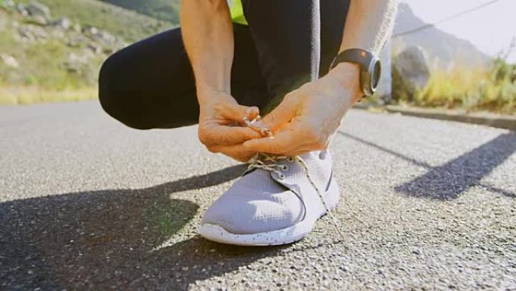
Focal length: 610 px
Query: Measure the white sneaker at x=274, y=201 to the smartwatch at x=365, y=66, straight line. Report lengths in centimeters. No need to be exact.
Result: 22 cm
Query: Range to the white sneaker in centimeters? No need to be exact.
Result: 83 cm
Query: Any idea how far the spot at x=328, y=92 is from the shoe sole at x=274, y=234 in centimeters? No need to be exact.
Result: 20 cm
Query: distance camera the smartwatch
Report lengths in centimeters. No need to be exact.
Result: 82 cm
